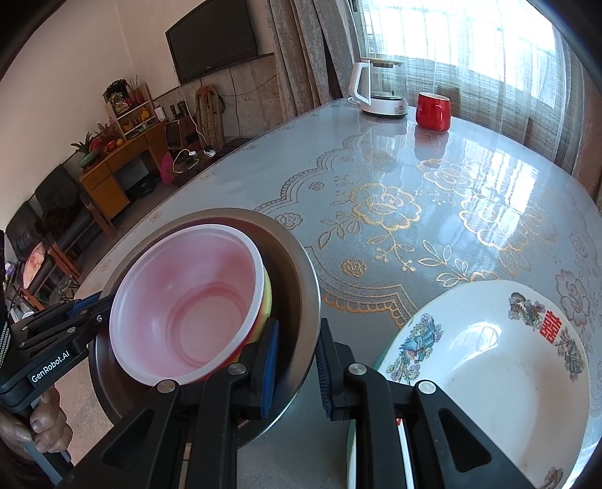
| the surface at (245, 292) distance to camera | 15.4 cm. |
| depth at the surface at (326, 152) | 36.6 cm. |
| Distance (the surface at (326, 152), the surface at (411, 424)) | 39.4 cm. |
